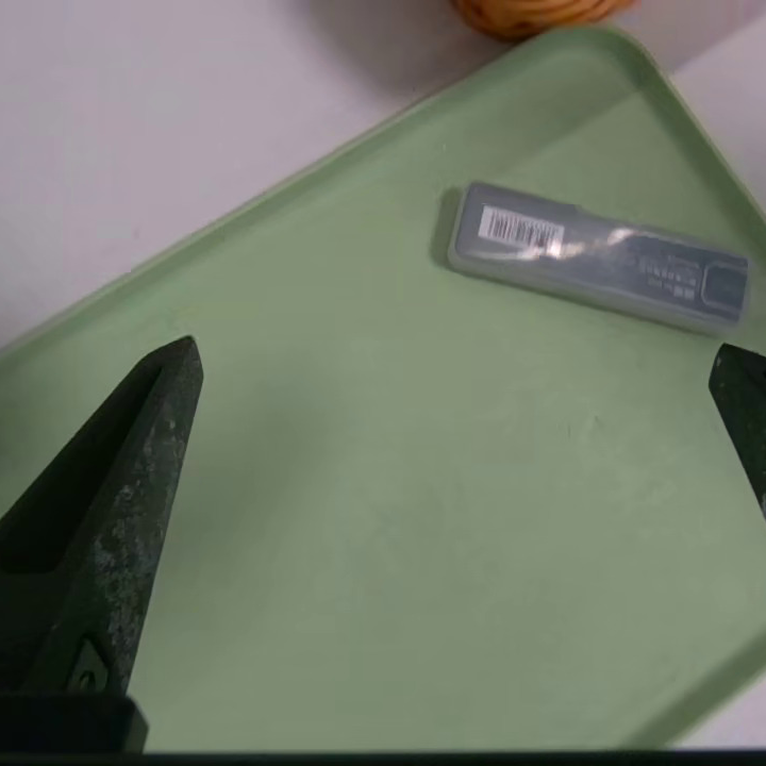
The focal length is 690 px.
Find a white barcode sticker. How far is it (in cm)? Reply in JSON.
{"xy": [510, 227], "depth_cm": 27.7}
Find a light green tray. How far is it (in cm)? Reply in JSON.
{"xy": [471, 572], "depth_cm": 27.3}
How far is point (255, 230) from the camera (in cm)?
28.4
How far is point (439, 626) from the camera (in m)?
0.269
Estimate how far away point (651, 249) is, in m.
0.281
